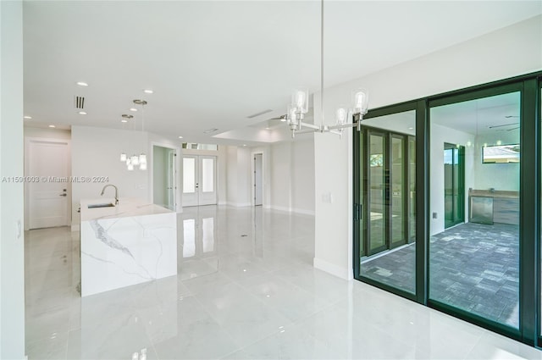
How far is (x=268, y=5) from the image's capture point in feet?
6.37

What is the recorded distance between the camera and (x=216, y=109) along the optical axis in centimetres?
499

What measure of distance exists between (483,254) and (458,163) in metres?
0.97

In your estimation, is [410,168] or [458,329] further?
[410,168]

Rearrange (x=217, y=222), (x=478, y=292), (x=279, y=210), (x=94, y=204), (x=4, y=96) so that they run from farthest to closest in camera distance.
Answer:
(x=279, y=210), (x=217, y=222), (x=94, y=204), (x=478, y=292), (x=4, y=96)

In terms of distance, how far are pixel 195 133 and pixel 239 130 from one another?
5.42 feet

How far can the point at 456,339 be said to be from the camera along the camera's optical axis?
223 cm

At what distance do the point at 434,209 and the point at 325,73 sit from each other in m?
2.06

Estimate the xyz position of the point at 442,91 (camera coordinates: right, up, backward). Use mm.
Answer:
(1752, 908, -2592)

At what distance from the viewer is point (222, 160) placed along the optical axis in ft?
38.4

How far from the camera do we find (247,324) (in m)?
2.44

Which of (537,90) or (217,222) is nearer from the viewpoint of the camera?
(537,90)

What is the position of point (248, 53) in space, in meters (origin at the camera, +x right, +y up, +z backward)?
(-0.24, 1.35, -2.71)

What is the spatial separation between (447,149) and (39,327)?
450 cm

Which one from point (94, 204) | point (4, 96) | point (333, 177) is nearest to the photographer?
point (4, 96)

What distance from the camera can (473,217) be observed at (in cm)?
269

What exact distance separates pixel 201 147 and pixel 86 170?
4989 mm

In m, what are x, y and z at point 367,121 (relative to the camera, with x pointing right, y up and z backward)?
(1.32, 0.80, -3.46)

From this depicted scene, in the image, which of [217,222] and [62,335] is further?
[217,222]

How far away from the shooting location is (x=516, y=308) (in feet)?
7.66

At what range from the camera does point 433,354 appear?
2029 mm

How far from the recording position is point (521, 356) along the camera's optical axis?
6.60 ft

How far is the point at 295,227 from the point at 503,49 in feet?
17.7
